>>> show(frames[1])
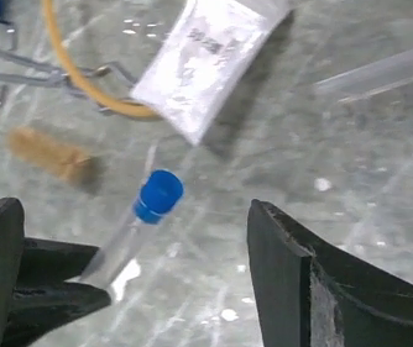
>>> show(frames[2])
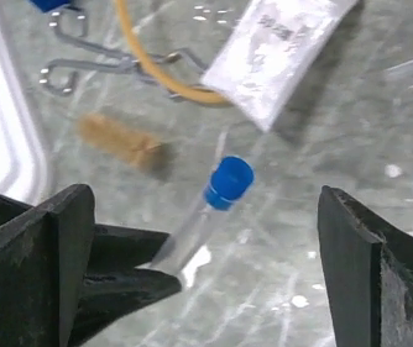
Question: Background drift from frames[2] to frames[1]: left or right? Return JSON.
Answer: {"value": "left"}

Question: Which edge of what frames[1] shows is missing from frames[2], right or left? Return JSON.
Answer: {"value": "right"}

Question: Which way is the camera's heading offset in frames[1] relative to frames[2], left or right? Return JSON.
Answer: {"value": "right"}

